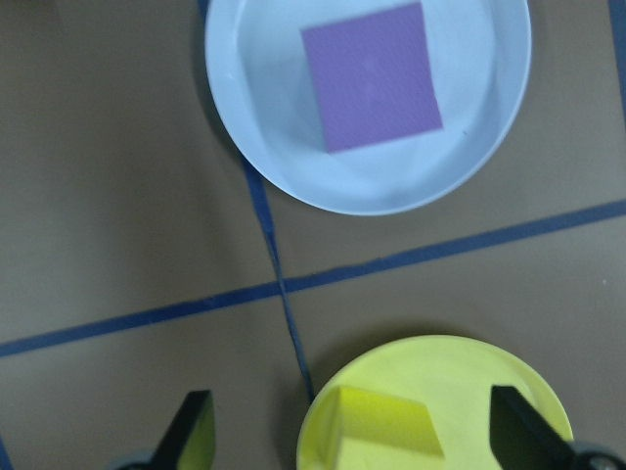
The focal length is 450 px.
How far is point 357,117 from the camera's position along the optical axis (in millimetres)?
224

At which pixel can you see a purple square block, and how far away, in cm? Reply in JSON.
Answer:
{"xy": [373, 74], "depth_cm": 22.0}

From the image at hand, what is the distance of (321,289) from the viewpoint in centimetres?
30.8

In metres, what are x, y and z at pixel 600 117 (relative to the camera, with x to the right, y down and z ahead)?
(0.177, -0.073, 0.282)

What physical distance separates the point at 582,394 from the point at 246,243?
25.5 centimetres

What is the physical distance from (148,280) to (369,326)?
15.6 cm

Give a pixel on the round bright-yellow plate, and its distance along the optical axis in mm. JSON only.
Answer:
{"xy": [469, 377], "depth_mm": 311}

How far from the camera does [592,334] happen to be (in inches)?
12.03

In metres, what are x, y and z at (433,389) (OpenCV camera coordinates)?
(0.081, 0.107, 0.313)

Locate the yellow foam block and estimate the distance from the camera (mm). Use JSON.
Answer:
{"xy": [380, 421], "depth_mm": 280}

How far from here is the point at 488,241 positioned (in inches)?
11.74

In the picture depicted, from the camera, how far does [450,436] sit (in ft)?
1.047

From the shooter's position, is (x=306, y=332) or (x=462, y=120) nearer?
(x=462, y=120)

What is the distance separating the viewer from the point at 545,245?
296 mm

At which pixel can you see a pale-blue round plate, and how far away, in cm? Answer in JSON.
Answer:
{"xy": [255, 118], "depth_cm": 28.5}

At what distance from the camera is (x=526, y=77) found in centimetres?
27.0

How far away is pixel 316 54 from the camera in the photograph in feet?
0.720

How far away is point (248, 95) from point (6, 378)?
273 millimetres

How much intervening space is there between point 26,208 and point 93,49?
0.116m

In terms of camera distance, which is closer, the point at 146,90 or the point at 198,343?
the point at 146,90

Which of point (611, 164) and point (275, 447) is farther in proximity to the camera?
point (275, 447)
